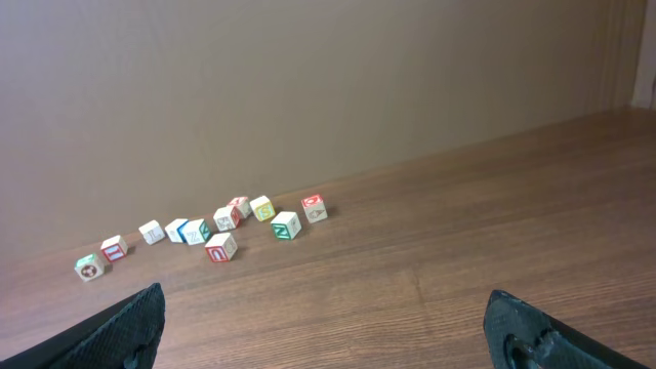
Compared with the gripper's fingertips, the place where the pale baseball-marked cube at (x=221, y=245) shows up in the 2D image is higher.
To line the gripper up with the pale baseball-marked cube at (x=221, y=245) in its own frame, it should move 0.147 meters left and 0.203 meters down.
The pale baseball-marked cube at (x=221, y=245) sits 0.404 meters from the gripper's fingertips.
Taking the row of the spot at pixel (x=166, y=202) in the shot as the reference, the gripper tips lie below it.
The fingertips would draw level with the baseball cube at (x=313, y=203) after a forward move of 0.372 meters.
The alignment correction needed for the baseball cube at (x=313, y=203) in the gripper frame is 0.020 meters left and 0.164 meters down.
